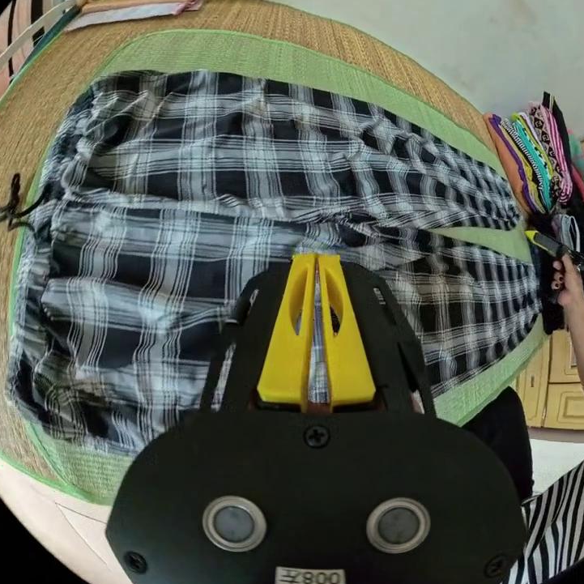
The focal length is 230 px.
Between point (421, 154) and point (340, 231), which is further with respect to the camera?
point (421, 154)

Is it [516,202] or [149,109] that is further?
[516,202]

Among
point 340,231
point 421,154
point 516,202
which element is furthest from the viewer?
point 516,202

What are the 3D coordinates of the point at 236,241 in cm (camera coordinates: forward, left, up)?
(21.4, 5.4, 4.7)

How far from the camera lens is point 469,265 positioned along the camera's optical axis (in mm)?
333

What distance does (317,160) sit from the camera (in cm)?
25.3

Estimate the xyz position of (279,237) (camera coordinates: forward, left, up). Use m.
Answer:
(0.227, 0.013, 0.055)

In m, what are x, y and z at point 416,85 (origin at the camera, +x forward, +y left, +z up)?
(0.382, -0.322, 0.544)

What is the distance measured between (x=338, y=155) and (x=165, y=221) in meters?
0.226

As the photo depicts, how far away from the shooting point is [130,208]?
186mm

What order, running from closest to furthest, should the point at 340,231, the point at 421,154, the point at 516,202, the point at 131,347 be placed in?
the point at 131,347 < the point at 340,231 < the point at 421,154 < the point at 516,202

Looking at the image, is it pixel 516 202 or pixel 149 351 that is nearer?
pixel 149 351

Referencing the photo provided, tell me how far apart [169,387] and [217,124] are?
284mm

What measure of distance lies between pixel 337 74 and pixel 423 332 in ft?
1.543

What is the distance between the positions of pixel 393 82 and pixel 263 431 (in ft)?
2.102

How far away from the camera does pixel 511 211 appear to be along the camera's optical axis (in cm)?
45.1

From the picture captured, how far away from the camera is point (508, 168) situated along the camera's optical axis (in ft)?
1.592

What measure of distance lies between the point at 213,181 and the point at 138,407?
23.1cm

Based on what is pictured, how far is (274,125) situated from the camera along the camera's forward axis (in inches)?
9.50

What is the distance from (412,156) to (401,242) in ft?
0.607

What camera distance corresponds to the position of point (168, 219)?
0.646 feet

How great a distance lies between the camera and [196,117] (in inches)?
8.35

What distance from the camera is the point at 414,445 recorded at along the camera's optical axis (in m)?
0.045
